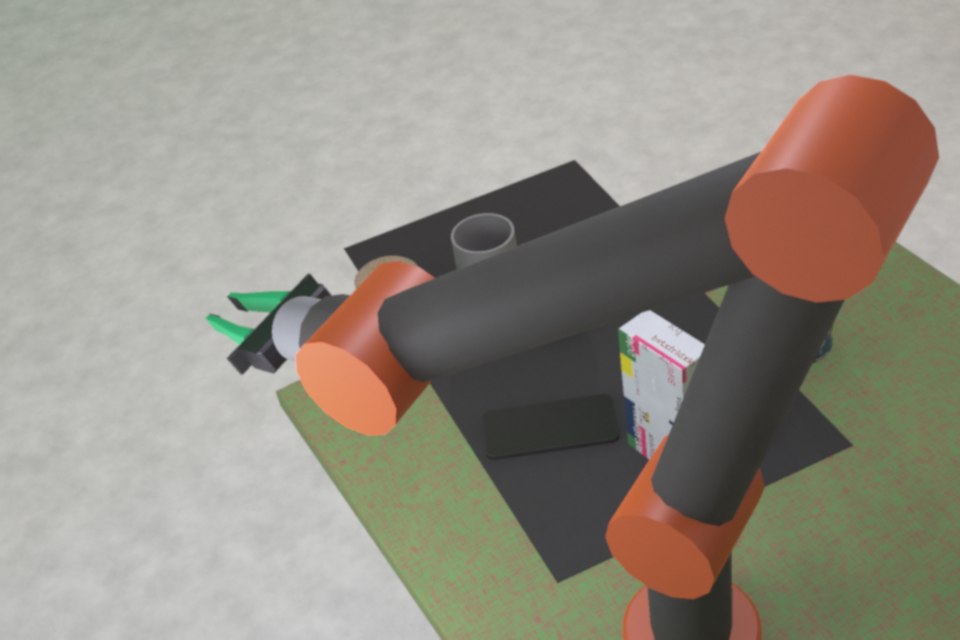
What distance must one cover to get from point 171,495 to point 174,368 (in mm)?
355

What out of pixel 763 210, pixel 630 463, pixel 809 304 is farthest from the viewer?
pixel 630 463

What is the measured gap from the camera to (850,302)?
4.914ft

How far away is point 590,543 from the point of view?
129.0 cm

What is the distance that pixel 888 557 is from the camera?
1.231 meters

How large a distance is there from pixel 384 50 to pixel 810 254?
9.624 feet

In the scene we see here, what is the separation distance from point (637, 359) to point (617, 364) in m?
0.201

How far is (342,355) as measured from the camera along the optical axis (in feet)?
3.169

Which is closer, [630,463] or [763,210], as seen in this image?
[763,210]

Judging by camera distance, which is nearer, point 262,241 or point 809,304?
point 809,304

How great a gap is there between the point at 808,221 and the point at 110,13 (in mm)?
3588

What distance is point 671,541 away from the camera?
39.70 inches

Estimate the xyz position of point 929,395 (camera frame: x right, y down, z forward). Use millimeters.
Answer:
(475, 80, 1375)

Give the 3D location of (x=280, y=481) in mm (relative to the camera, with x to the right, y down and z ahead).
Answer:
(-371, 300, 2420)

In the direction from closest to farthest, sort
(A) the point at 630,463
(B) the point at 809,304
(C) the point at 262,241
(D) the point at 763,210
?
(D) the point at 763,210
(B) the point at 809,304
(A) the point at 630,463
(C) the point at 262,241

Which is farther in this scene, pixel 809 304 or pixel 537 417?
pixel 537 417

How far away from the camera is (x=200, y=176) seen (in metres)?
3.223

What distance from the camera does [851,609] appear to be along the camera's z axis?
1194 millimetres

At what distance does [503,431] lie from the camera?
55.43 inches

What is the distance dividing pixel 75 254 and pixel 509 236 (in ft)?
5.870

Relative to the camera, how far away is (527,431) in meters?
1.403

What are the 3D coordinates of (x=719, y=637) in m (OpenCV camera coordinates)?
(0.207, 0.275, 1.128)

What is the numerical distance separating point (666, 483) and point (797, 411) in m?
0.429
